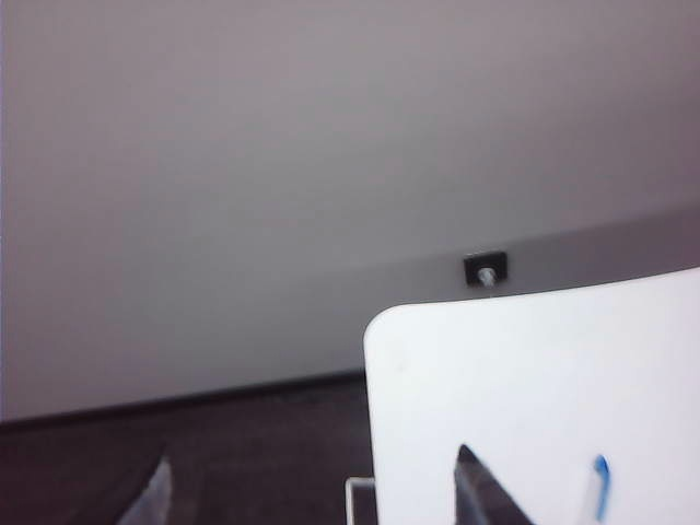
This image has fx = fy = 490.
Input: Using depth, how far is the spot at (318, 160) from the spot at (220, 151)? Round it. Say it as you would aloud.
Output: Seventeen centimetres
Input: How far back from the lens is the spot at (198, 433)? Round it. Say it as you would aloud.
Output: One hundred forty-one centimetres
Input: How far is the spot at (513, 335) from me, looking through this camera? Round it. Say it as you would aloud.
Output: Fifty-five centimetres
